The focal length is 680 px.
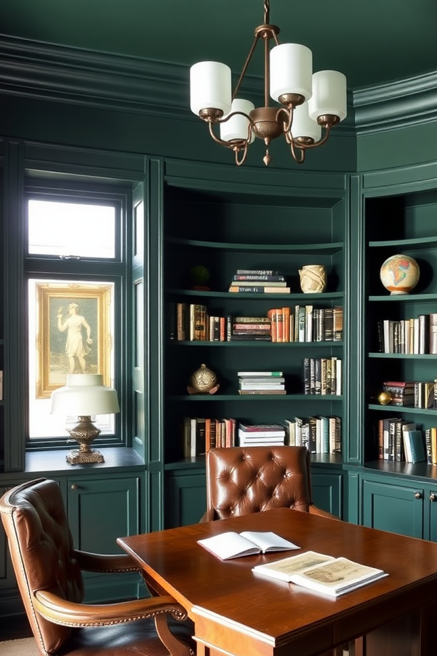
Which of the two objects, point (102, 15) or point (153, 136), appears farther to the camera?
point (153, 136)

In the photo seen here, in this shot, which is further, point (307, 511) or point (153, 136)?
point (153, 136)

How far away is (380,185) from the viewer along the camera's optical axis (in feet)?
13.7

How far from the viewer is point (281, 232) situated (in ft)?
15.2

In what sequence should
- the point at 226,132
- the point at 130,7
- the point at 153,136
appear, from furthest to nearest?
the point at 153,136 > the point at 130,7 > the point at 226,132

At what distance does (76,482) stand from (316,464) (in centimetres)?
145

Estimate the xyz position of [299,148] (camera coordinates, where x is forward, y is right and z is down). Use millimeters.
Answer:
(2458, 293, -641)

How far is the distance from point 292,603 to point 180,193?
113 inches

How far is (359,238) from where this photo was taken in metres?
4.22

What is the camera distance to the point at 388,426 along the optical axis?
164 inches

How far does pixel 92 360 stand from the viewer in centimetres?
434

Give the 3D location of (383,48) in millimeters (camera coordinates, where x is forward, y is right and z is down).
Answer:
(3567, 858, -1447)

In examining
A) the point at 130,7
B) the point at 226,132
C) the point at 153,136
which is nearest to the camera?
the point at 226,132

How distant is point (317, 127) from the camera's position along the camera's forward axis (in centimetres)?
248

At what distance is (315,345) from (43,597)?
8.49ft

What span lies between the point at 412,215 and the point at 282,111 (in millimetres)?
2459

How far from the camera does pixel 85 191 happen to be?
14.2 ft

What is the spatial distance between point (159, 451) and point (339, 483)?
1.14 meters

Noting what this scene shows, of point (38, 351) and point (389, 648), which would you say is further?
point (38, 351)

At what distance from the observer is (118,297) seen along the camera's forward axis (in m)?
4.41

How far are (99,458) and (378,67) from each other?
8.84ft

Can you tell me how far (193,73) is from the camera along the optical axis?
7.37 feet

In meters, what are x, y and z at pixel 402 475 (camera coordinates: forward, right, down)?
(3.77, 1.05, 0.84)
